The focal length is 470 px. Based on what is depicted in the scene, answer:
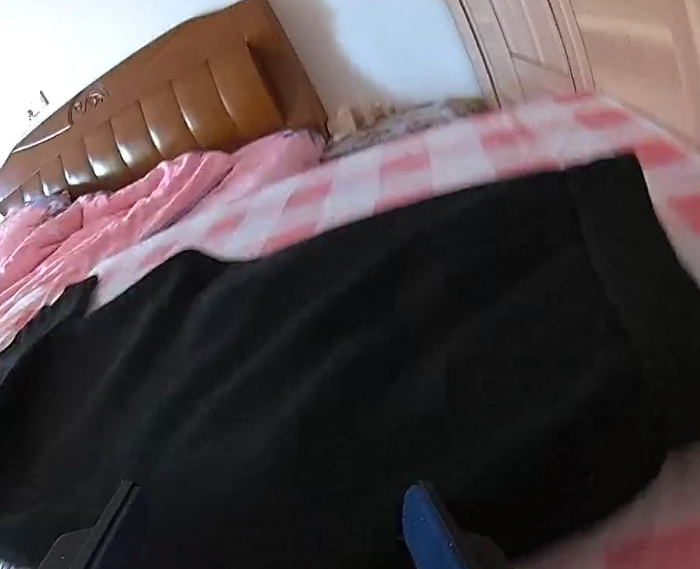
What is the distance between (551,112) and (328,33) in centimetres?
141.7

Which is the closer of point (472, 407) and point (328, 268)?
point (472, 407)

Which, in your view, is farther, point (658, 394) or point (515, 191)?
point (515, 191)

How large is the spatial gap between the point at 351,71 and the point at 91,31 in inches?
45.25

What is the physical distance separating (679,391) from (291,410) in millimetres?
177

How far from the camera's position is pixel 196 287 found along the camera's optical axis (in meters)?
0.38

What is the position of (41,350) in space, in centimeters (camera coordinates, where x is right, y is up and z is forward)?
(-28.7, -5.2, 37.4)

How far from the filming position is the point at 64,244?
1384 mm

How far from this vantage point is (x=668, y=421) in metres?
0.14

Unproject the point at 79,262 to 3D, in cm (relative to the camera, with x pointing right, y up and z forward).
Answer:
(-67.8, 7.9, 107.2)

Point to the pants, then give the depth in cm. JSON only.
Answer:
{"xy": [351, 386], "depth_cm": 22.2}

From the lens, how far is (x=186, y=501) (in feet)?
0.66

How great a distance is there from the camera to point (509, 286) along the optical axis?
0.23 metres

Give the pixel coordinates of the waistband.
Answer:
(658, 278)

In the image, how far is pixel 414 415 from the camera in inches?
7.57

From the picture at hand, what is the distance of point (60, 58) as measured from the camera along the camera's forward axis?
1.73 metres

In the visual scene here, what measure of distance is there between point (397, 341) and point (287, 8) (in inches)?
69.86

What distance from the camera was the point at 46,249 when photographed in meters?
1.39

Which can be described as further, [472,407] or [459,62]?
[459,62]
